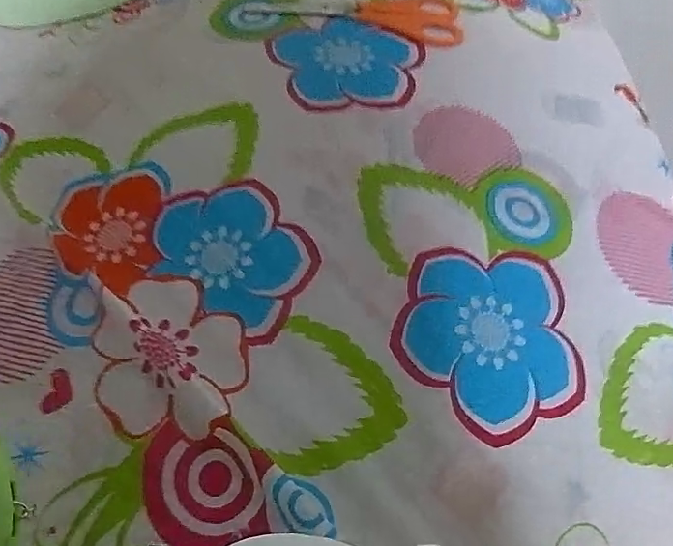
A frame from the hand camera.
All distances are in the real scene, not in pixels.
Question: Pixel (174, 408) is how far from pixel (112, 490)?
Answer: 3.9 cm.

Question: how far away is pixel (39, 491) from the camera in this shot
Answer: 19.2 cm.

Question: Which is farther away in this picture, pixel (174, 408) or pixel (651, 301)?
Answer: Pixel (651, 301).

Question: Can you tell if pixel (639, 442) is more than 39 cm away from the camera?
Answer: No.

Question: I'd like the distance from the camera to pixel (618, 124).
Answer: 31.0 cm.

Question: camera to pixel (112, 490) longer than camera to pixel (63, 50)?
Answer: No.

